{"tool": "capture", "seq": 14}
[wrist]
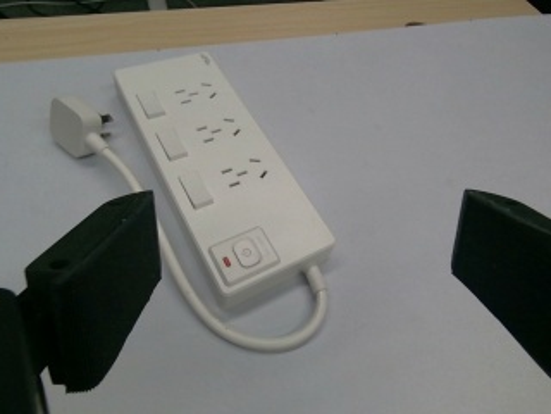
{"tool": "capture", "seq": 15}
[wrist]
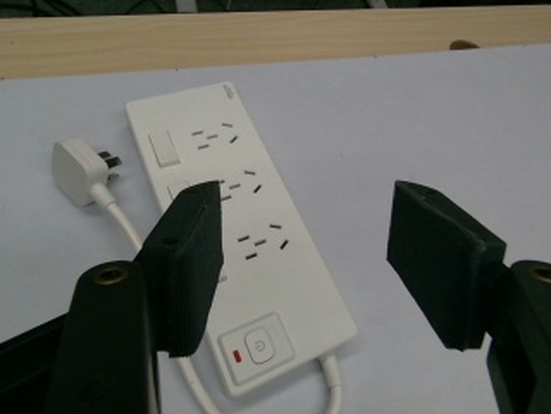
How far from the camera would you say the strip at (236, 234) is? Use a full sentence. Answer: The distance from the camera to the strip at (236, 234) comes out to 24.1 cm.
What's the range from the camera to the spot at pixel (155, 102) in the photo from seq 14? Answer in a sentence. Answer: From the lens, the spot at pixel (155, 102) in the photo from seq 14 is about 29.2 cm away.
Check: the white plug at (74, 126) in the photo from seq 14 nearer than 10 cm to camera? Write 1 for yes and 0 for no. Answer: 0
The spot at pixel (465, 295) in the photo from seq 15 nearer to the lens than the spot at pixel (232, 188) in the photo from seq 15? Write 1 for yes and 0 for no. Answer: 1
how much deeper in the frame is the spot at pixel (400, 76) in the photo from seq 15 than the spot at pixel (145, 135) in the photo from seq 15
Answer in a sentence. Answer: Taking the spot at pixel (145, 135) in the photo from seq 15 as the reference, the spot at pixel (400, 76) in the photo from seq 15 is farther away by 10.7 cm.
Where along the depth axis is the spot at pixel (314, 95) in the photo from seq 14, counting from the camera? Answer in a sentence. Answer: By my estimate, the spot at pixel (314, 95) in the photo from seq 14 is 36.1 cm from the camera.
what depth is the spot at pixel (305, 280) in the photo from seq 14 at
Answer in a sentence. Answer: The image puts the spot at pixel (305, 280) in the photo from seq 14 at a depth of 25.9 cm.
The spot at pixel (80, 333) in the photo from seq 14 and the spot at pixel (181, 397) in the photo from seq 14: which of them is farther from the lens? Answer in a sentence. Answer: Out of the spot at pixel (80, 333) in the photo from seq 14 and the spot at pixel (181, 397) in the photo from seq 14, the one further from the camera is the spot at pixel (181, 397) in the photo from seq 14.
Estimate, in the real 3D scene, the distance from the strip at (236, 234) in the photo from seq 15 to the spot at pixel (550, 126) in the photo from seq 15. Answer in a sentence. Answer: The direct distance between the strip at (236, 234) in the photo from seq 15 and the spot at pixel (550, 126) in the photo from seq 15 works out to 35.2 cm.
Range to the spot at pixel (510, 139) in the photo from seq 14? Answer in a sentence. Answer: The distance between the lens and the spot at pixel (510, 139) in the photo from seq 14 is 37.2 cm.
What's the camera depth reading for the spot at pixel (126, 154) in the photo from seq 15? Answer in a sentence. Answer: The z-distance from the camera to the spot at pixel (126, 154) in the photo from seq 15 is 28.1 cm.
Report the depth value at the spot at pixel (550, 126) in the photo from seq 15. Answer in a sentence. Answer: The camera sees the spot at pixel (550, 126) in the photo from seq 15 at a depth of 37.8 cm.
